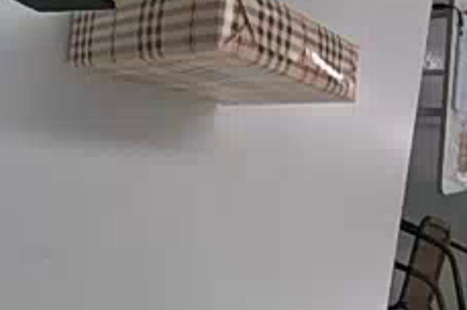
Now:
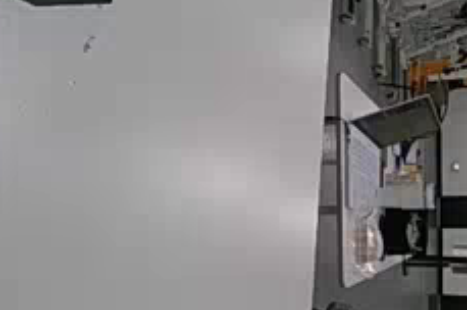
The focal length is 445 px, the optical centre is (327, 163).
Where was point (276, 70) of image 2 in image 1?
out of view
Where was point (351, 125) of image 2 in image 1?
[466, 16]
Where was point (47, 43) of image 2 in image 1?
out of view
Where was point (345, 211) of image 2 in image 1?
[451, 113]
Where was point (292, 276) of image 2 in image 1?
[384, 153]
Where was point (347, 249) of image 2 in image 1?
[449, 154]
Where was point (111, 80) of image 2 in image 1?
out of view
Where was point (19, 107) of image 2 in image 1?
out of view
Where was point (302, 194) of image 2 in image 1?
[402, 65]
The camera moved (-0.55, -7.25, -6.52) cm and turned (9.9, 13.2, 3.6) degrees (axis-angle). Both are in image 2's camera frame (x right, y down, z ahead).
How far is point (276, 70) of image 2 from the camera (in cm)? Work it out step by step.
Same point in image 1: out of view, so can't triangulate
Depth: about 58.4 cm
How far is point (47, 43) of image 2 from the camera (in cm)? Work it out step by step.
Same point in image 1: out of view, so can't triangulate
Depth: about 26.8 cm
